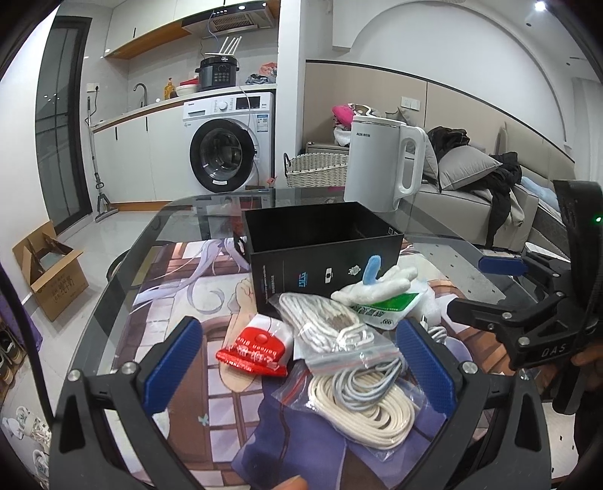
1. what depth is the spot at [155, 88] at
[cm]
The depth is 153.3 centimeters.
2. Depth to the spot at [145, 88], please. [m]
That's 1.510 meters.
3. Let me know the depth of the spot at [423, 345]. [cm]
I'd estimate 8.1 centimeters.
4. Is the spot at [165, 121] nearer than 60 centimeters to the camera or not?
no
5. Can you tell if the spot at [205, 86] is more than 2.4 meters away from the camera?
no
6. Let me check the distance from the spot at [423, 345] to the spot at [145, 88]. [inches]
Straight line: 107.9 inches.
